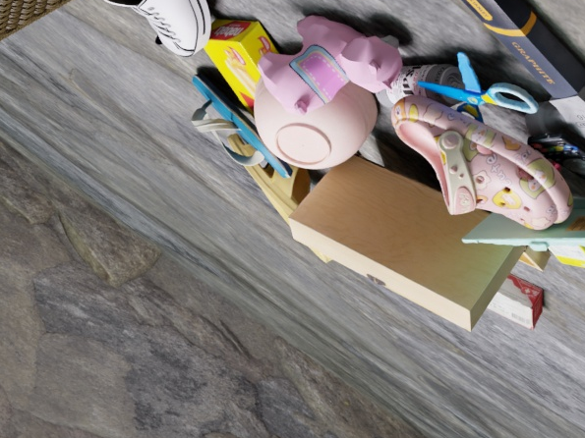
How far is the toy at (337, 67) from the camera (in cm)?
94.4
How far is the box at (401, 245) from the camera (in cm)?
109.7
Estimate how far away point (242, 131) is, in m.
1.216
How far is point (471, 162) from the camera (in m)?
0.820
